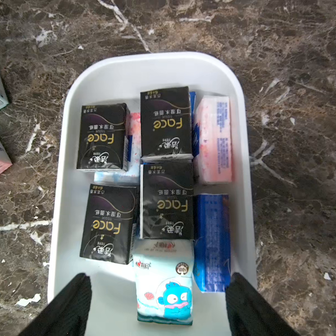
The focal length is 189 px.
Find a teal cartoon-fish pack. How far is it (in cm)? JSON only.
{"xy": [165, 285], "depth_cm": 16.0}
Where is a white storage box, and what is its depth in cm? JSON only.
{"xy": [151, 63], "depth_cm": 18.0}
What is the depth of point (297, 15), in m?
0.238
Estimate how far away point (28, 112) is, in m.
0.259
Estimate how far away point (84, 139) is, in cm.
18.3
